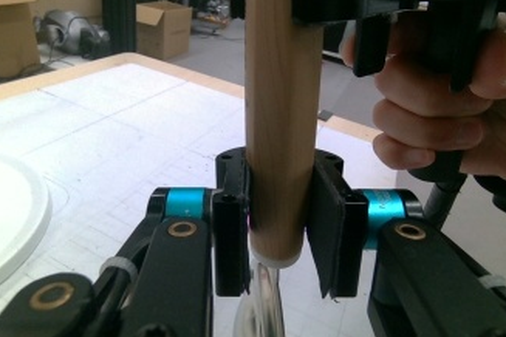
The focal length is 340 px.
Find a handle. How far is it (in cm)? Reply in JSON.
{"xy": [283, 44], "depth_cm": 7.7}
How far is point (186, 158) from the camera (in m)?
0.392
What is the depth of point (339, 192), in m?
0.080
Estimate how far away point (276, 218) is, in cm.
9.4
